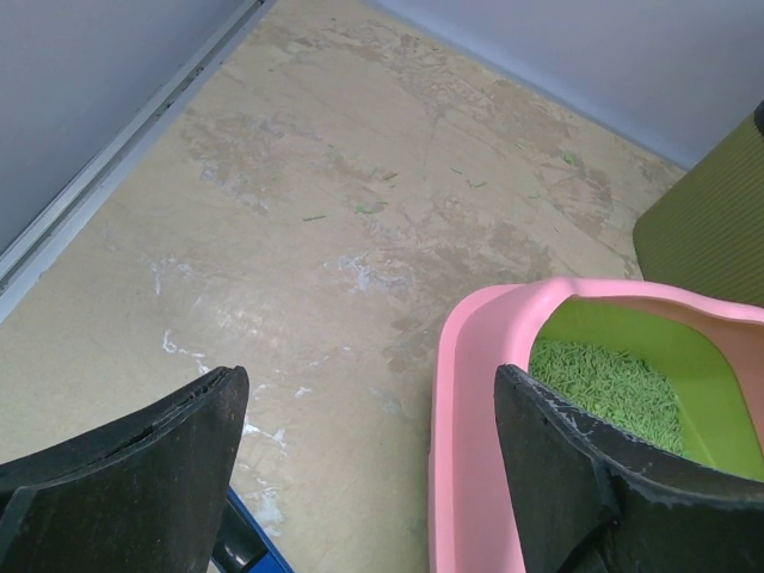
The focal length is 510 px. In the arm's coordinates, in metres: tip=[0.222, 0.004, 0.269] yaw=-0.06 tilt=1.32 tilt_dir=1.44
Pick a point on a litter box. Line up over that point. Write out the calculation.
Litter box: pixel (720, 345)
Where the gripper would land: (285, 484)
Offset right in the picture ≈ 0.322 m
Offset up in the picture ≈ 0.102 m
Picture right, in the arm's axes = (cos(yaw), sin(yaw)) = (cos(-0.06), sin(-0.06)) = (0.998, -0.060)
Picture up, in the arm's axes = (-sin(yaw), cos(yaw)) = (0.060, 0.998)
Move = offset right · picture right + offset up · picture up = 0.322 · (0.998, -0.060) + 0.102 · (0.060, 0.998) = (0.327, 0.082) m
Target = tip + move = (0.222, 0.004) + (0.327, 0.082) = (0.549, 0.086) m
Distance to move = √(0.327² + 0.082²) = 0.337 m
Lined up already (within 0.02 m)? 0.337 ≥ 0.02, so no
